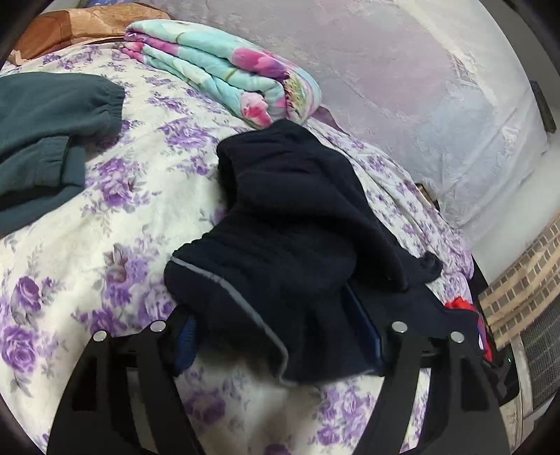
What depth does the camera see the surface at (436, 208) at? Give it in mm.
Roughly 707 mm from the viewpoint.

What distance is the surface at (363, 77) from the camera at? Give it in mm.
Roughly 536 mm.

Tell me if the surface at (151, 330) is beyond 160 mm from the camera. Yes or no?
no

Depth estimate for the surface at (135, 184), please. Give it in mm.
Around 119 mm.

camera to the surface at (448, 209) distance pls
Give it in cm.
The surface at (448, 209) sits about 69.3 cm away.

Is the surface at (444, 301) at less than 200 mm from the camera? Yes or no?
no

